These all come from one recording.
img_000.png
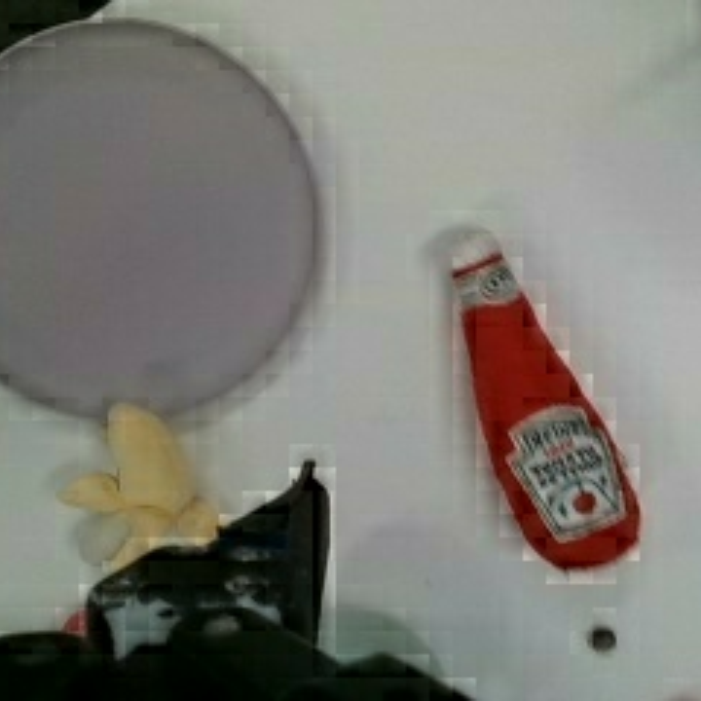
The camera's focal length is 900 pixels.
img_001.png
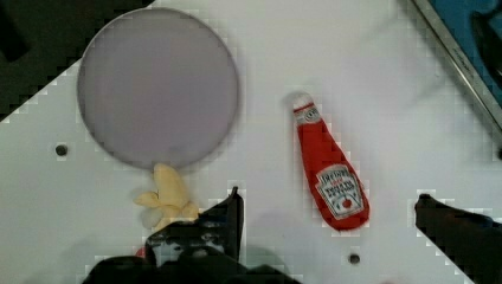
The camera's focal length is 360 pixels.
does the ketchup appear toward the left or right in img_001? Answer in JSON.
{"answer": "right"}
